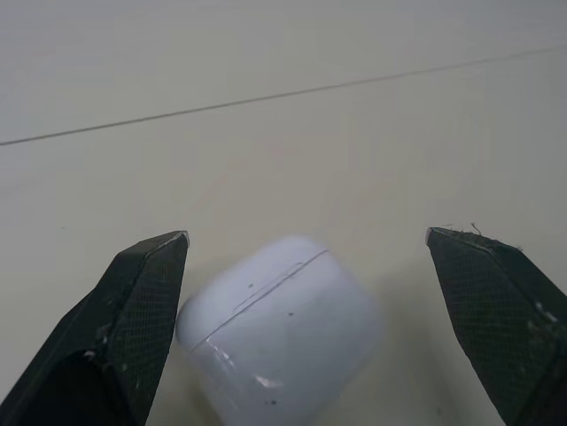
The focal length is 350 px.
Query: Work out how far the white earbud case at 283,328 is from the camera's viewpoint.
Result: 8.7 cm
Query: Give me the depth of the spot at 268,274.
Result: 9.6 cm
Query: Identify the one closer to the camera: the spot at 135,342 or the spot at 319,254.
Result: the spot at 135,342
Query: How much more depth does the spot at 166,334 have than the spot at 537,374?
Result: 2.2 cm
Query: Where along the depth axis is the spot at 181,259, counting from the camera?
Result: 9.4 cm
